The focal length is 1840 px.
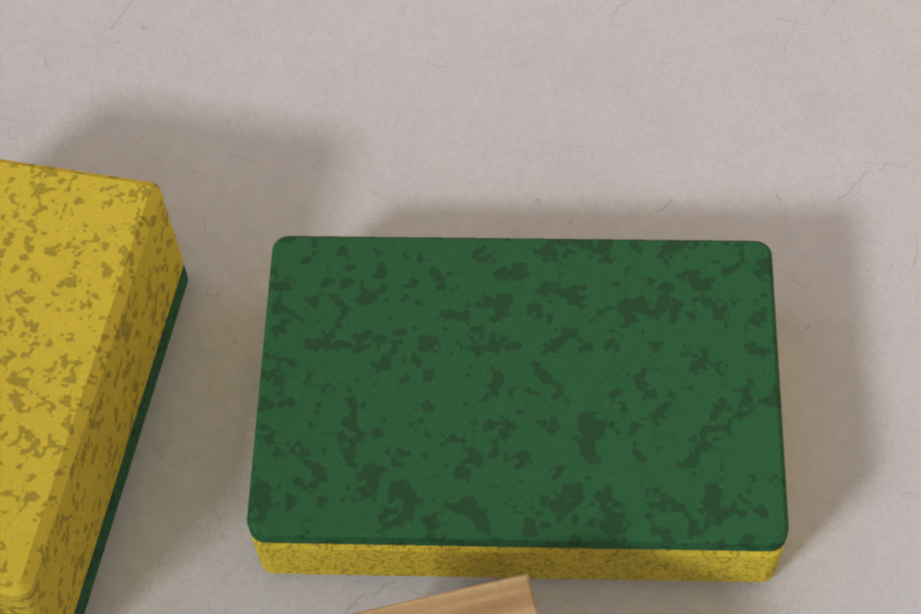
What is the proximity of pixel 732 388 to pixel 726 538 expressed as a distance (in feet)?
0.110

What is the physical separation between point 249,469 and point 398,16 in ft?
0.423

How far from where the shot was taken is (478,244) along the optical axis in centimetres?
40.2

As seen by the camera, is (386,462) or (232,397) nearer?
(386,462)

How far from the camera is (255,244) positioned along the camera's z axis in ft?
1.419

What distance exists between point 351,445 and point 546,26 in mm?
136

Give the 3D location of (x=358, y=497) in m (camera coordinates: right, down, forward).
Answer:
(-0.021, 0.039, 0.373)

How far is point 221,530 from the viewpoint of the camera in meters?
0.397

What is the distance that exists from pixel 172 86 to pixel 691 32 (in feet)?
0.426

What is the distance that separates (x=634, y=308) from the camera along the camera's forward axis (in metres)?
0.393

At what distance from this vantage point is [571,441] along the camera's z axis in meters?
0.378

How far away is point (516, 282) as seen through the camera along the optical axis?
397 mm

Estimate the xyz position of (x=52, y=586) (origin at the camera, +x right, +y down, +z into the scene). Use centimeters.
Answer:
(-8.1, 5.5, 36.4)

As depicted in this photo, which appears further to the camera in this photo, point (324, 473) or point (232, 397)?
point (232, 397)

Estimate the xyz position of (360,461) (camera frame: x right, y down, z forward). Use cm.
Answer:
(-2.0, 3.2, 37.7)

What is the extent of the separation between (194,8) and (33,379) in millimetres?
133

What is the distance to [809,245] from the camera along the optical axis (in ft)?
1.404

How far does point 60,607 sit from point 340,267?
0.093m

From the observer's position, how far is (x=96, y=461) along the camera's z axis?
37.9 centimetres

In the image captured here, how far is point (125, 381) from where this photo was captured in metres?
0.391
